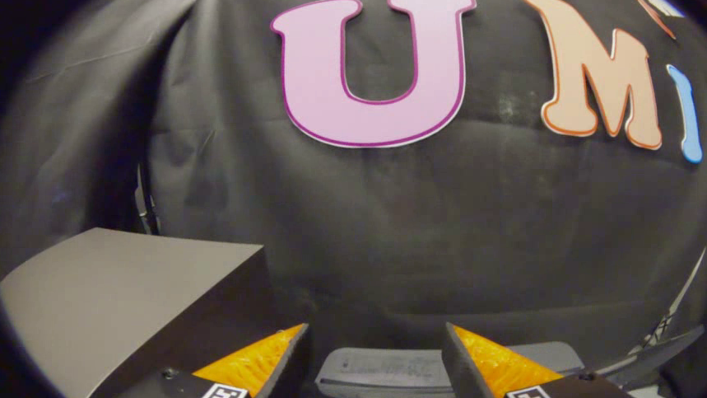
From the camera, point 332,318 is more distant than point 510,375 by 43.7 cm.
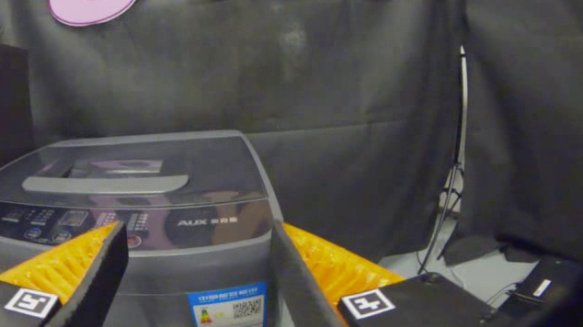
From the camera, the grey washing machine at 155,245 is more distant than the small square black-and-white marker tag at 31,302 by 14.0 cm.
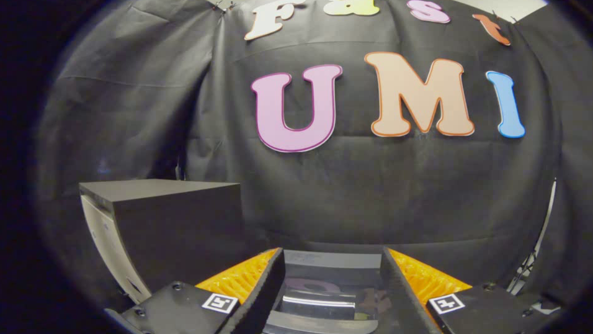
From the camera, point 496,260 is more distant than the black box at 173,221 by 13.0 cm.
